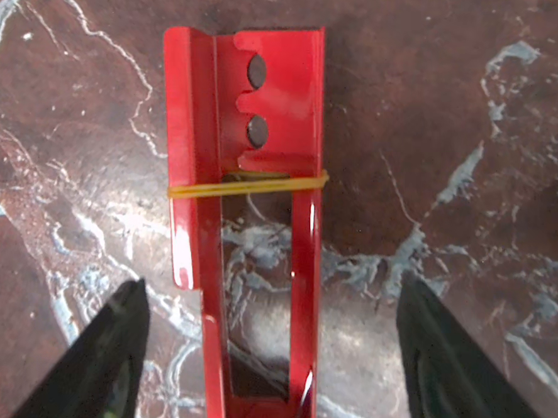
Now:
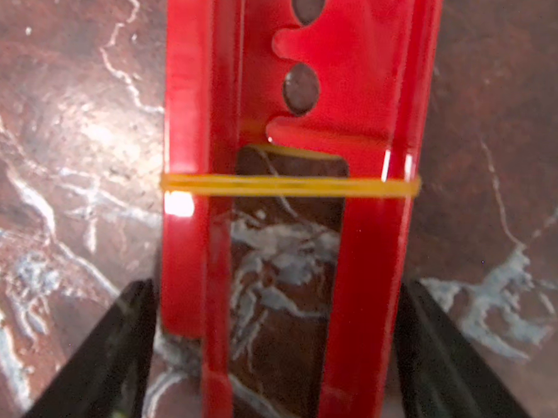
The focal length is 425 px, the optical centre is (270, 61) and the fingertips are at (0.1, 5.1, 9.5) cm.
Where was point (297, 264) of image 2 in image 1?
[268, 254]
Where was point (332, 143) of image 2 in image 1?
[279, 164]
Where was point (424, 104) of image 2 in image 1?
[326, 130]
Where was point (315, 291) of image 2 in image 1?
[282, 272]
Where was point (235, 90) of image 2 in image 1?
[215, 136]
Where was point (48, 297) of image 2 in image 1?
[101, 296]
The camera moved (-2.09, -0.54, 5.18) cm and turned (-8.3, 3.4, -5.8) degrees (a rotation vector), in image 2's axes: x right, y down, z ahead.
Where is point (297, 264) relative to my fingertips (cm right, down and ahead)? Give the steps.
Same point in image 1: (268, 254)
Lens distortion: small
With the camera's turn undone = (268, 254) rotated by (8.3, -3.4, 5.8) degrees = (228, 182)
Parallax in y = 182 − 264 = -82 px
Pixels from centre = 182 − 61 = 121 px
Depth = (focal length × move down − pixels from centre × move ahead) ÷ parallax = (425 × (-0.54) − 121 × 5.18) ÷ (-82) = (-229.5 − 626.78) ÷ (-82) = -856.28 ÷ (-82) = 10.4 cm
Right of the camera ≈ 0.7 cm
Down from the camera ≈ 4.7 cm
From the fingertips = (right, down, depth) − fingertips = (0.7, 4.7, 10.4) − (0.1, 5.1, 9.5) = (0.6, -0.4, 0.9) cm
Between the fingers? maybe
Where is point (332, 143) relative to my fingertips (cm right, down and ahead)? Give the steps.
Same point in image 1: (279, 164)
Lens distortion: small
With the camera's turn undone = (279, 164) rotated by (8.3, -3.4, 5.8) degrees = (247, 100)
Parallax in x = 247 − 332 = -85 px
Pixels from centre = 247 − 270 = -23 px
Depth = (focal length × move right − pixels from centre × move ahead) ÷ parallax = (425 × (-2.09) − (-23) × 5.18) ÷ (-85) = (-888.25 − (-119.14)) ÷ (-85) = -769.11 ÷ (-85) = 9.0 cm
Right of the camera = (x − centre x) × depth ÷ focal length = (332 − 270) × 9.0 ÷ 425 = 1.3 cm
Down from the camera = (y − centre y) × depth ÷ focal length = (143 − 61) × 9.0 ÷ 425 = 1.7 cm
From the fingertips = (right, down, depth) − fingertips = (1.3, 1.7, 9.0) − (0.1, 5.1, 9.5) = (1.2, -3.4, -0.5) cm
Between the fingers? no
